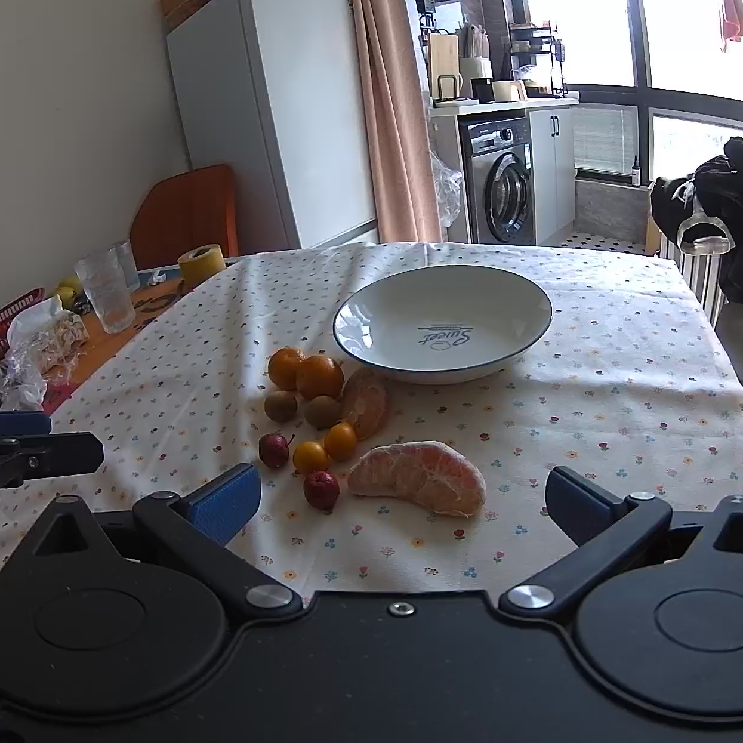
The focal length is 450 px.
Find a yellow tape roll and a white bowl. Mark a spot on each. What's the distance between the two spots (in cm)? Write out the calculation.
Yellow tape roll: pixel (203, 262), depth ≈ 69.3 cm
White bowl: pixel (432, 324), depth ≈ 46.5 cm
Gap across the image ≈ 39.0 cm
Depth gap = 69.3 - 46.5 = 22.8 cm
Straight-line distance = √(gap across the image² + depth gap²) = √(39.0² + 22.8²) = 45.2 cm
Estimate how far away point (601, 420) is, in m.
0.318
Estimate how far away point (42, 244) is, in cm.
103.7
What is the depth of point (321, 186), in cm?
122.6
